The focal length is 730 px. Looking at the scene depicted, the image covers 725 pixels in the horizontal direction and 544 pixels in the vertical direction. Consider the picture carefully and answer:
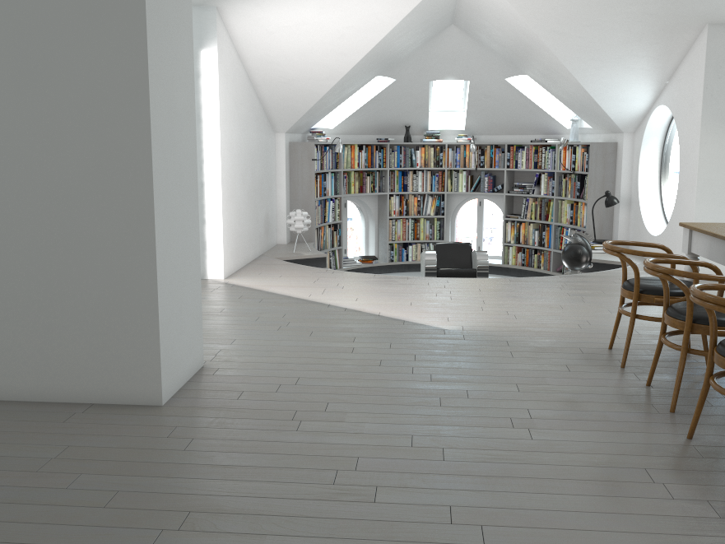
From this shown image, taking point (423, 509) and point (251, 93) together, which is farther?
point (251, 93)

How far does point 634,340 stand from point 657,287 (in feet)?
2.61

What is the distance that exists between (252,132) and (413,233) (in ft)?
13.2

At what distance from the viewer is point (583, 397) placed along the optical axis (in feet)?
12.8

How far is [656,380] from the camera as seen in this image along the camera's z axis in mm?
4170

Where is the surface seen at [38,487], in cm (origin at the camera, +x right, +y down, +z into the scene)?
(-127, 84, 287)

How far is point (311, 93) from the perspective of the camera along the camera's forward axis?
8.45 meters

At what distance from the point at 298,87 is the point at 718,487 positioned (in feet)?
21.5

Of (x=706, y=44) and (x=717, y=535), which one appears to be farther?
(x=706, y=44)

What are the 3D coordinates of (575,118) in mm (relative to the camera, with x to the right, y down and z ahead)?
(2969, -2145, 10131)

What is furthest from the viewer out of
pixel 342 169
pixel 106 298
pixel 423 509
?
pixel 342 169

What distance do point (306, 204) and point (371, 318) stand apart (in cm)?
458

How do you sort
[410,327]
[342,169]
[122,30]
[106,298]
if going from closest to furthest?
[122,30]
[106,298]
[410,327]
[342,169]

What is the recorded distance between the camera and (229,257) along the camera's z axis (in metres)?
7.43

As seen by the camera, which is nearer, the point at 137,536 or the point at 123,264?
the point at 137,536

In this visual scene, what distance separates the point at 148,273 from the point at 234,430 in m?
0.90

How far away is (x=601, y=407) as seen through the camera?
3742mm

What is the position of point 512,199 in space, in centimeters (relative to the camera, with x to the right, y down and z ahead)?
(235, -114, 1142)

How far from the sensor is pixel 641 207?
29.2 ft

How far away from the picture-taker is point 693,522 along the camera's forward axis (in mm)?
2617

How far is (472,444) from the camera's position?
3289mm

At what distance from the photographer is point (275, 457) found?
124 inches

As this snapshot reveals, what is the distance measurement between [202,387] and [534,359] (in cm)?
204
